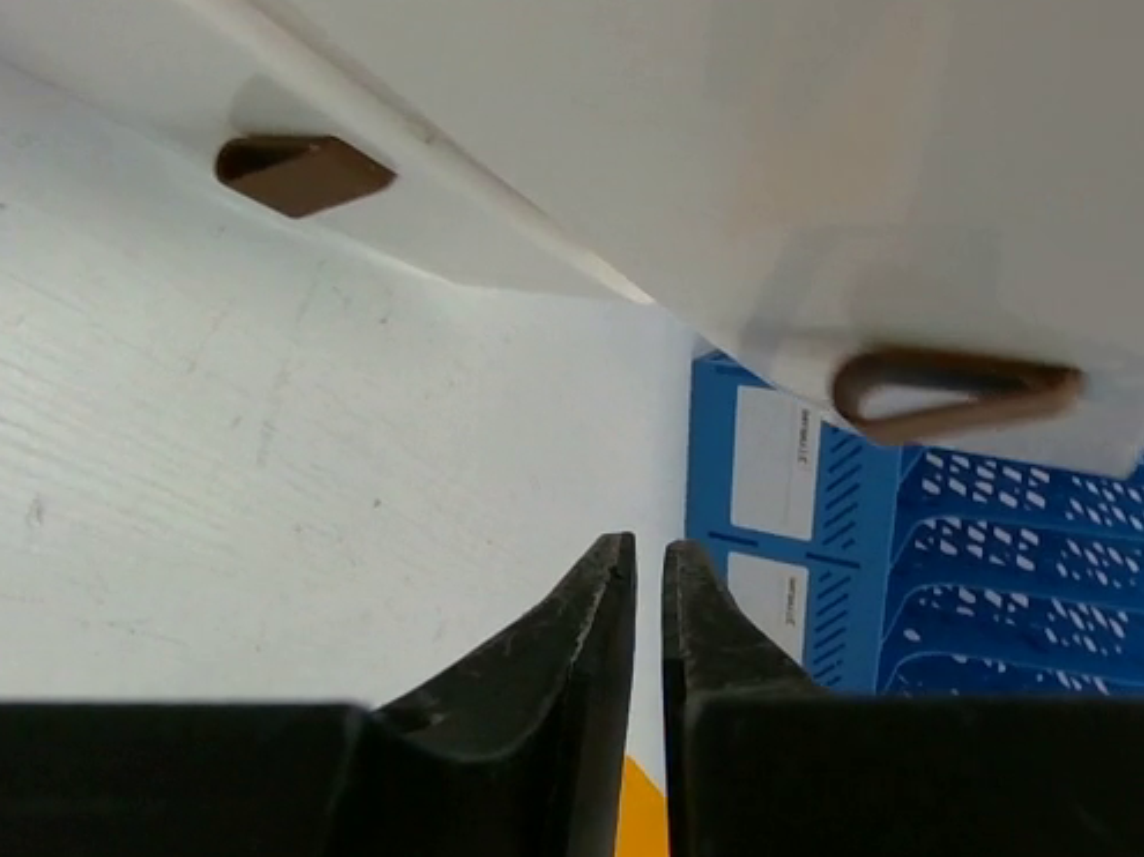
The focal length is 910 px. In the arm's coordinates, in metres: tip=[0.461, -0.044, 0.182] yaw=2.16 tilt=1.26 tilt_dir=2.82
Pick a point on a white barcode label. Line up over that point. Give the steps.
White barcode label: at (775, 479)
Where the gripper would land: (42, 461)
Error right in the image: about 0.363 m
Error up in the image: about -0.094 m
Image right, in the arm's axes = (cos(yaw), sin(yaw)) = (cos(2.16), sin(2.16)) = (-0.556, 0.831)
Image up, in the arm's axes = (-sin(yaw), cos(yaw)) = (-0.831, -0.556)
Move = error right * image right + error up * image up = 0.363 * (-0.556, 0.831) + (-0.094) * (-0.831, -0.556) = (-0.124, 0.354) m
Goal = tip + move = (0.461, -0.044) + (-0.124, 0.354) = (0.337, 0.310) m
Length of the move = sqrt((-0.124)^2 + 0.354^2) = 0.375 m
Lined up before the move (within 0.02 m)? 0.375 >= 0.02, so no
